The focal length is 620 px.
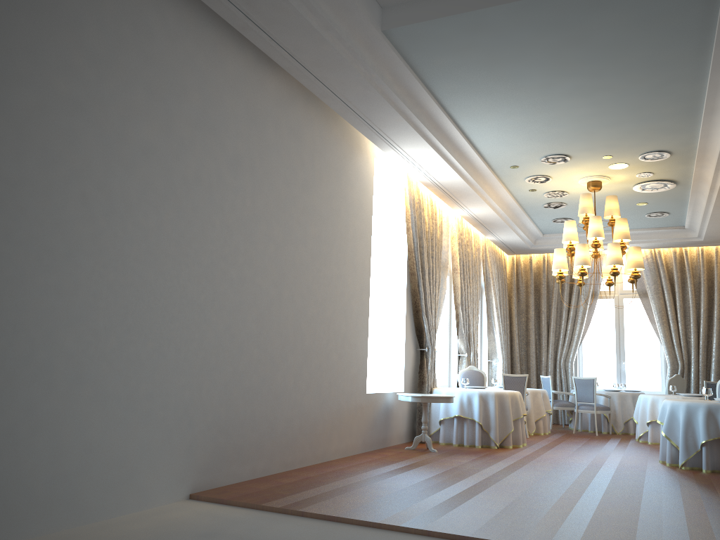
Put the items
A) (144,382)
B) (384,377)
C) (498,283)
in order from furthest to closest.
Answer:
(498,283) > (384,377) > (144,382)

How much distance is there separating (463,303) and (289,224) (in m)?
6.14

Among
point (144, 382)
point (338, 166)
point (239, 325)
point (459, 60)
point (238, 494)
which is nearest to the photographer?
point (144, 382)

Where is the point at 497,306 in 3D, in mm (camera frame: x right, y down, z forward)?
(3088, 829, 14007)

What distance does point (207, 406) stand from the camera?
541 cm

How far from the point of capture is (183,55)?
529 cm

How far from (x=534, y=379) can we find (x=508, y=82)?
9.44 meters

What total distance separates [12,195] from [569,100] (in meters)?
6.05

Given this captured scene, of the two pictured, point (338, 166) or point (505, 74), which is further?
point (338, 166)

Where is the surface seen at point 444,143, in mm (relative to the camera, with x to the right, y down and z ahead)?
(1160, -1738, 8537)

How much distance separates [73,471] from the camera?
4.16 metres

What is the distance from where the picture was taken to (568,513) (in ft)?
16.3

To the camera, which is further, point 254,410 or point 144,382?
point 254,410

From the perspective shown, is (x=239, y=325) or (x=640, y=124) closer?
(x=239, y=325)

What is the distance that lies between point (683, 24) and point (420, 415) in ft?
20.8

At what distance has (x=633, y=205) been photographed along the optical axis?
38.5 ft

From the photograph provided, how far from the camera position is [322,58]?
608 cm

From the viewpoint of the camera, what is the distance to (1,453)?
12.2ft

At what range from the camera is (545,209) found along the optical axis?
12214mm

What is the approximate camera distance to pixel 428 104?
753cm

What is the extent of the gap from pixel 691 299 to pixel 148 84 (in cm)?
1273

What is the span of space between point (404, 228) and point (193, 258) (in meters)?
5.17

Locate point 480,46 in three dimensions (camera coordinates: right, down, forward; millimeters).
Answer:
(1208, -2243, 6246)
